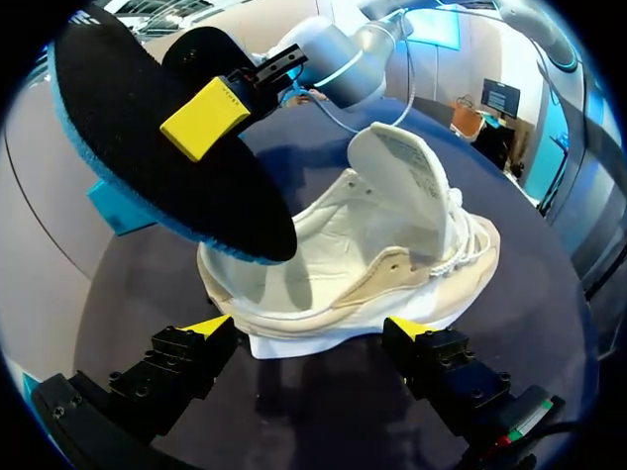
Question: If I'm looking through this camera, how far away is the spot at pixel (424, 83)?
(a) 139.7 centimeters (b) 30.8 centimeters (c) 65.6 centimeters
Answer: a

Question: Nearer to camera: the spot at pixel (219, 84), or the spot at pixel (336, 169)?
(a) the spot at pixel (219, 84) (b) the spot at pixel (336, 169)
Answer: a

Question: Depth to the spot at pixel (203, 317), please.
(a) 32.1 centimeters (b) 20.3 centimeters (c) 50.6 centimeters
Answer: b

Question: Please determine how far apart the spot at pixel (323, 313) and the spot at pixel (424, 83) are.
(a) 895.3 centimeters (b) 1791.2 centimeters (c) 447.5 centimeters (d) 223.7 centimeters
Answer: d

